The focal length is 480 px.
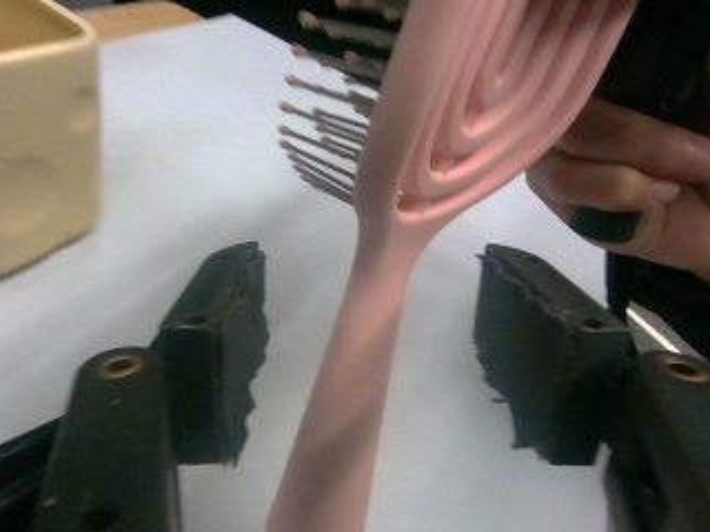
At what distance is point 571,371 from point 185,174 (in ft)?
1.001

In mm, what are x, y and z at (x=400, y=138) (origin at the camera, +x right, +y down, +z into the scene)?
(8, -23, 89)

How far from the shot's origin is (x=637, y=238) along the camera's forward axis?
0.183 meters

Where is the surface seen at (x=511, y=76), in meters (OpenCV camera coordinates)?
(0.032, -0.038, 0.099)

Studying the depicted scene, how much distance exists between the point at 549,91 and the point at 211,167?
0.281m

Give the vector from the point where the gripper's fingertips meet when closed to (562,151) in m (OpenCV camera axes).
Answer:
(0.070, -0.048, 0.060)

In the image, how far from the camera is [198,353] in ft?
0.233

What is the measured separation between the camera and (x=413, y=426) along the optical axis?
25.0 cm

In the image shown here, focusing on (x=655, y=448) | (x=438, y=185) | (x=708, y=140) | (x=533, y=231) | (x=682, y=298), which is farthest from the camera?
(x=533, y=231)

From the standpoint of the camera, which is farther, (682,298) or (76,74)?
(682,298)

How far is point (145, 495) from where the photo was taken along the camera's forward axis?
0.048 meters

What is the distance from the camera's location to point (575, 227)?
187mm

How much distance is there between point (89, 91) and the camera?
20.7cm

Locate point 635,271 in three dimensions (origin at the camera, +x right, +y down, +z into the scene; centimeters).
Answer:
(13.1, 0.3, 23.2)

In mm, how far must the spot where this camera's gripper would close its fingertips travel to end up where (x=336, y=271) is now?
198

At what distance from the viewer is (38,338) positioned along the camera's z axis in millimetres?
212

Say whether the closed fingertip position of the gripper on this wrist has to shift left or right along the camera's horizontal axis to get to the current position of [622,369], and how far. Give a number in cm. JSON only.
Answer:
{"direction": "right", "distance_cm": 3.9}

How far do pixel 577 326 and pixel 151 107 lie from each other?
0.380m

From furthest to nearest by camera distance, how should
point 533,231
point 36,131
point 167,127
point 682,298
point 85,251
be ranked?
point 533,231
point 167,127
point 85,251
point 682,298
point 36,131

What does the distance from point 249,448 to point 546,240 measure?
1.047 feet

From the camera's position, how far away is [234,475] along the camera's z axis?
202mm

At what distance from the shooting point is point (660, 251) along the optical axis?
19.1 centimetres

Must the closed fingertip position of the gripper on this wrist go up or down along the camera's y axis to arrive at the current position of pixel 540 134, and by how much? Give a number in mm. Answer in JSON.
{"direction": "up", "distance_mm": 38}

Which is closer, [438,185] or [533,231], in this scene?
[438,185]

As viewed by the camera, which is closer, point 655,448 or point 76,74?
point 655,448

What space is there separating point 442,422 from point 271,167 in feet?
0.733

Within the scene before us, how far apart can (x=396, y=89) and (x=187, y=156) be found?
294 millimetres
